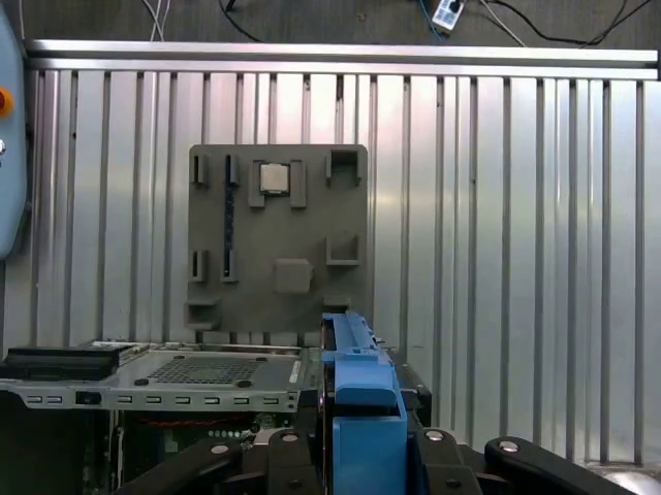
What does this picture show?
A grey fixture holding a small square chip and a long dark strip sits on a ribbed metal surface, with an open metal computer chassis and a blue and black gripper in the foreground.

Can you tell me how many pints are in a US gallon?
8 pints

Let me know the depth of the grey fixture plate at x=276, y=242. Use cm.
It's 47 cm away.

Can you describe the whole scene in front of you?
A ribbed silver metal work surface fills most of the view, with a grey fixture plate on it holding a small square chip and a dark strip. At the lower left is an open metal computer chassis with a perforated panel, and my blue and black gripper reaches in from the bottom. Some cables and a white object lie beyond the far edge, and part of a light blue object with an orange button shows at the left.

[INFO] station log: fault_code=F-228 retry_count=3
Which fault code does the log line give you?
The fault code is F-228.

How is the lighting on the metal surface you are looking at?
Bright, with some reflections

